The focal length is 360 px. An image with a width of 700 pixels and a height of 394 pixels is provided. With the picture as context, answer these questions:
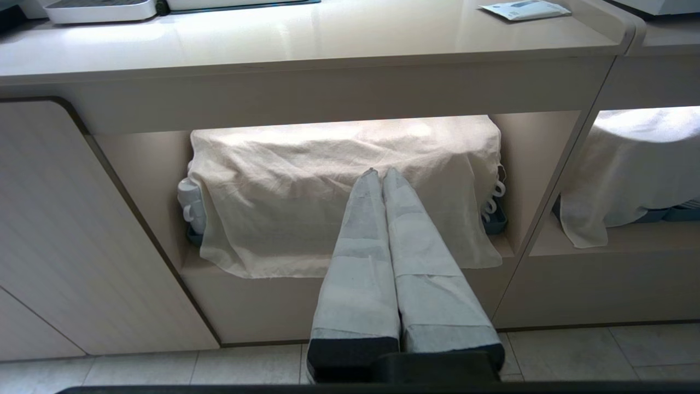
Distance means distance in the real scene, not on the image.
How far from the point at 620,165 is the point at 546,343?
1.978ft

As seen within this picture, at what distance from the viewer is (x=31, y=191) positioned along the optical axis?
627 millimetres

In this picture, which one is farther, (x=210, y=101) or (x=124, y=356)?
(x=124, y=356)

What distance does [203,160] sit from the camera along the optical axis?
848 mm

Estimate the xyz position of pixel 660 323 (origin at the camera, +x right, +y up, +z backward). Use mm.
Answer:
(988, -393, -1120)

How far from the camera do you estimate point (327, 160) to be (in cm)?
83.3

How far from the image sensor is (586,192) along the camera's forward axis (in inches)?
33.70

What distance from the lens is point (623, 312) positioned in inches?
41.82

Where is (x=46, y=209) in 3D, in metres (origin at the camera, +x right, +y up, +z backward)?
(-0.572, -0.018, -0.659)

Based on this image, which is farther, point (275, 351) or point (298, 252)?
point (275, 351)

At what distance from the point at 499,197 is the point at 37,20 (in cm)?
105.2

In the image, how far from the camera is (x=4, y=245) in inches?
28.69

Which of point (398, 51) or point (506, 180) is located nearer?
point (398, 51)

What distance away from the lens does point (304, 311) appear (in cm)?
96.3

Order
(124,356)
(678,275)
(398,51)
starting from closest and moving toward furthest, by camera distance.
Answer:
(398,51) → (678,275) → (124,356)

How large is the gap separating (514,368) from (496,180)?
0.604m

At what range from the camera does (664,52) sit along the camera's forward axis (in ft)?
1.664

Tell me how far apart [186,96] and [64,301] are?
71.4 cm

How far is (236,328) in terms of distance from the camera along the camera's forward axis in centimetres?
101.4

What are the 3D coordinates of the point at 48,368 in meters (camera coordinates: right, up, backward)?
(-0.931, -0.519, -1.084)

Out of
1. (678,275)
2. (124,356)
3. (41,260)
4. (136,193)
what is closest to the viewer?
(136,193)

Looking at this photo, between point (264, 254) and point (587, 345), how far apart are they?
101.6 cm

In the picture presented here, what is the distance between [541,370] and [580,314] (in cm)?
20.4
